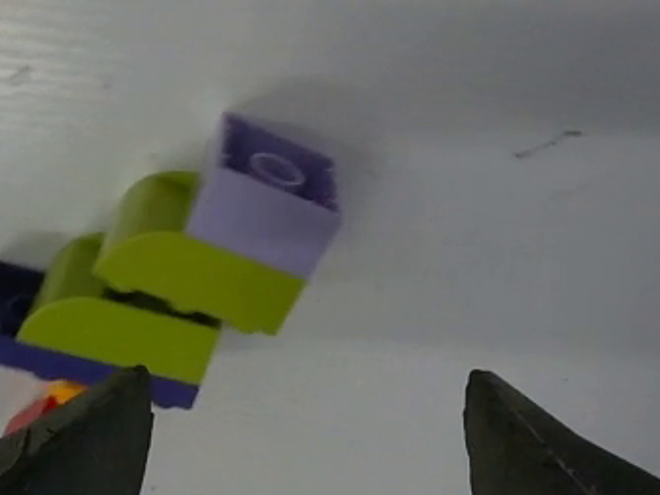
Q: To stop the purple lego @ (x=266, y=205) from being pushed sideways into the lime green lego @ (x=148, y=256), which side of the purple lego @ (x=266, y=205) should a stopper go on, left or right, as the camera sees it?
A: left
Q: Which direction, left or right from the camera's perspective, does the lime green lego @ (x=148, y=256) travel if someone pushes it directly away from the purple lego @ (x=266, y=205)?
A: left
